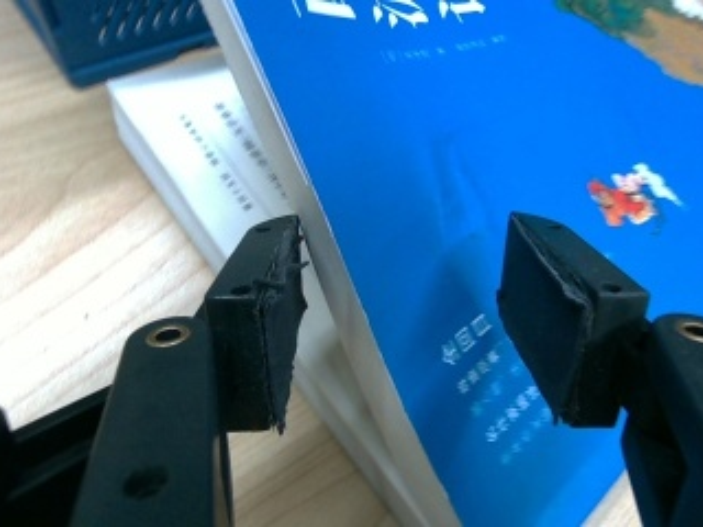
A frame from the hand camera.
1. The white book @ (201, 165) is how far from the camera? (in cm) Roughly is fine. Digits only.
15
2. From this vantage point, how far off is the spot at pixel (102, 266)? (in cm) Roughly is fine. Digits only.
14
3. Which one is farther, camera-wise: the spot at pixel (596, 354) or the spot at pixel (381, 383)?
spot at pixel (381, 383)
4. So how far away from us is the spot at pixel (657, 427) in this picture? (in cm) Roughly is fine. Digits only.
6
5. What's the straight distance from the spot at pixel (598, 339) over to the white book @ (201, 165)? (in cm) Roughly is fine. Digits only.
13
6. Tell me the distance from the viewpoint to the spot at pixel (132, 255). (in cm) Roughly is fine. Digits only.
15
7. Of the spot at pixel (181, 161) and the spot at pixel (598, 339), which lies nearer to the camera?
spot at pixel (598, 339)
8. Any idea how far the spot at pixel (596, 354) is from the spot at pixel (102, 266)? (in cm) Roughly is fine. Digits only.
13
